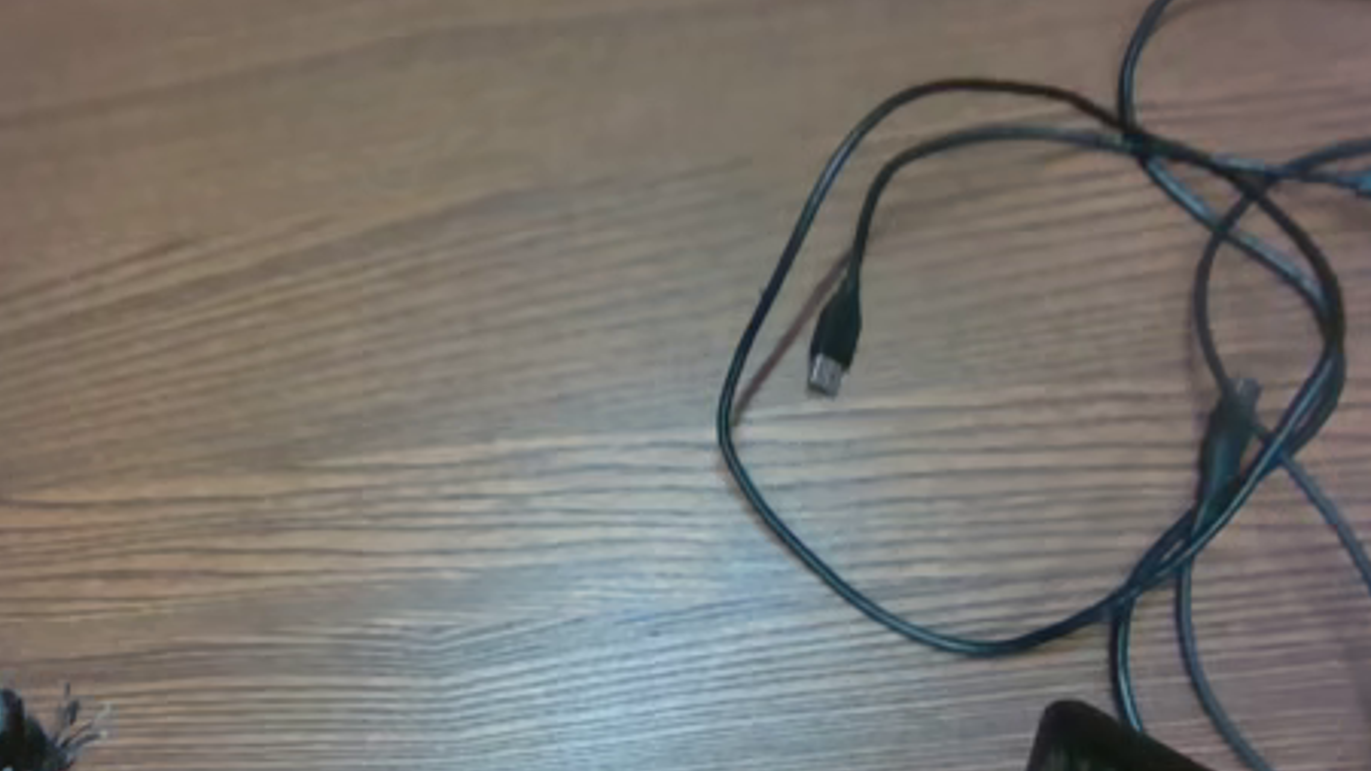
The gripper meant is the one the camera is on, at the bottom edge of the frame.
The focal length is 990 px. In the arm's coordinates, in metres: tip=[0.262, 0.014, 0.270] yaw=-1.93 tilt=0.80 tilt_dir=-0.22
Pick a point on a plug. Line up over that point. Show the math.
Plug: at (839, 327)
Spot straight below the gripper: (660, 761)
Gap right in the image ≈ 0.076 m
Gap up in the image ≈ 0.163 m
Image right, in the arm's axes = (cos(yaw), sin(yaw)) = (cos(-1.93), sin(-1.93)) = (-0.352, -0.936)
Image up, in the arm's axes = (-sin(yaw), cos(yaw)) = (0.936, -0.352)
Move = gap right · image right + gap up · image up = 0.076 · (-0.352, -0.936) + 0.163 · (0.936, -0.352) = (0.126, -0.129) m
New position = tip + move = (0.262, 0.014) + (0.126, -0.129) = (0.388, -0.115) m
Distance to move = √(0.126² + (-0.129)²) = 0.180 m
Lined up already (within 0.02 m)? 0.180 ≥ 0.02, so no
